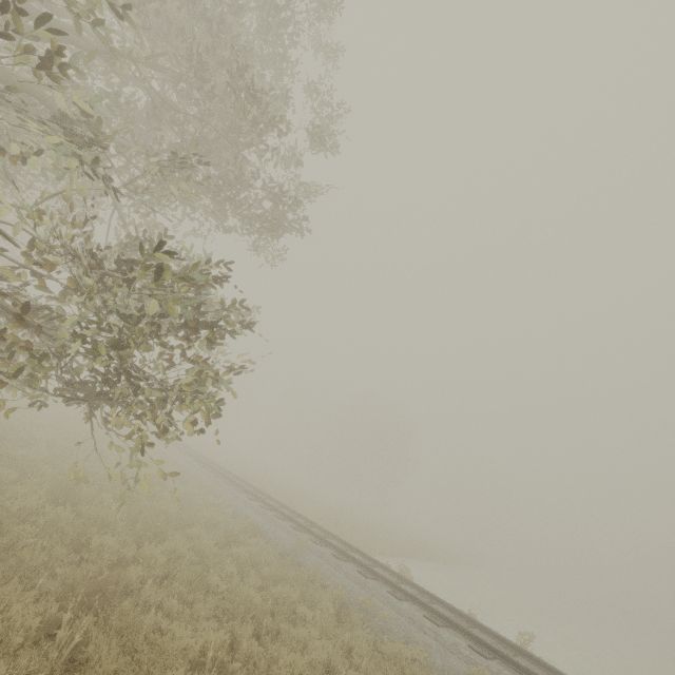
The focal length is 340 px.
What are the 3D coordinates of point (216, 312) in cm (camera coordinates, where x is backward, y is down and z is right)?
(-664, -49, -237)

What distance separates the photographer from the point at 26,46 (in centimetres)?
340

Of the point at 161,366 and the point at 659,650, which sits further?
the point at 659,650

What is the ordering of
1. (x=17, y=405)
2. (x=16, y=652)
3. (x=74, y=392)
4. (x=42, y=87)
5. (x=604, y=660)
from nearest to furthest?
(x=16, y=652)
(x=74, y=392)
(x=42, y=87)
(x=17, y=405)
(x=604, y=660)

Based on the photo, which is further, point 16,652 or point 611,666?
point 611,666

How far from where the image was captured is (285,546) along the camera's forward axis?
36.8 ft

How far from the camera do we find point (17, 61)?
3.46 meters

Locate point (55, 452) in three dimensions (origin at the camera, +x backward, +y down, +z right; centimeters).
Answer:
(-1095, 375, -915)

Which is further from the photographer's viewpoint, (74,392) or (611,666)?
(611,666)

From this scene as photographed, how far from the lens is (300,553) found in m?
11.0

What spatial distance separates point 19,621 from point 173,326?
376 cm

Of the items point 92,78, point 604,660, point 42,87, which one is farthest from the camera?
point 604,660

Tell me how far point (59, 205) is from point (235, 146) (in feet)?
67.0

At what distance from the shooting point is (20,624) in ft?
12.3

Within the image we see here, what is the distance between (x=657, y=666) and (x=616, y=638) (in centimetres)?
584

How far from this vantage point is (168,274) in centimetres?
382

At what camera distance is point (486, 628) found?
9.49 m
